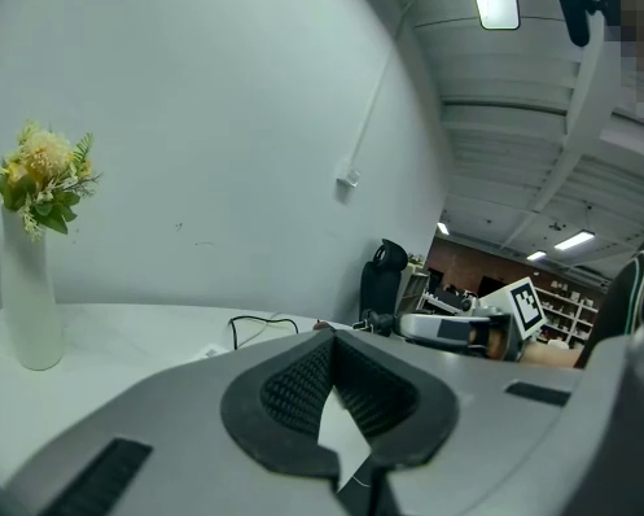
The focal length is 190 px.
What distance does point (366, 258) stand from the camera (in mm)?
1153

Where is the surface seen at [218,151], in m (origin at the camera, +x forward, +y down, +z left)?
(0.435, -0.272, 0.277)

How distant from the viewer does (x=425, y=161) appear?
1367 millimetres

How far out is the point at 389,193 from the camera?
109.7 cm

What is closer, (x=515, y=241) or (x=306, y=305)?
(x=306, y=305)

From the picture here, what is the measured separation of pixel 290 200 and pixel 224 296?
0.39 m

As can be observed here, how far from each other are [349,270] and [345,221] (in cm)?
29.7

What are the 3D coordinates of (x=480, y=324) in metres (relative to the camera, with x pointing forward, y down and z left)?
(0.175, 0.079, -0.171)

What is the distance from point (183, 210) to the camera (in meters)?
0.44

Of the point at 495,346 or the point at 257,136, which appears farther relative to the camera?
the point at 257,136

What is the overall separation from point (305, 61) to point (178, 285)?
804mm

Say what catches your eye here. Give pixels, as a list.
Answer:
- vase (33, 289)

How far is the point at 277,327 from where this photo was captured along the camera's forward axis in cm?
59.8

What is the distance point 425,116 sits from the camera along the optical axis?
1.14 metres

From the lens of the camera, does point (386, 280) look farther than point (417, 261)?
No

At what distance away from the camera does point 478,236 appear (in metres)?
4.16

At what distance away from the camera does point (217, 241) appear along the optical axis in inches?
20.78

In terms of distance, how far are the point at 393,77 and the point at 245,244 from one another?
3.727ft
